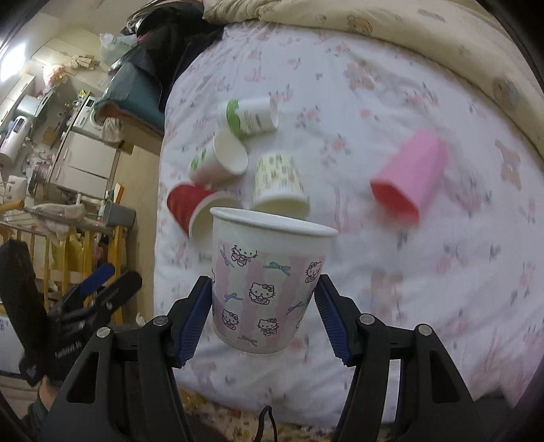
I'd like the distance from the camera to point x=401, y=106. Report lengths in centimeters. 21.0 centimeters
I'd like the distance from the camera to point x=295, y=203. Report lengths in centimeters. 22.3 centimeters
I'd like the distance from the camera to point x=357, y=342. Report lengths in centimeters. 6.5 centimeters
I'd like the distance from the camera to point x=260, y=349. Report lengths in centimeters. 9.9 centimeters
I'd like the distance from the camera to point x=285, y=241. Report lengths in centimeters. 8.2 centimeters
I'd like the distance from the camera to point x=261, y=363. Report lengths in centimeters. 23.4 centimeters
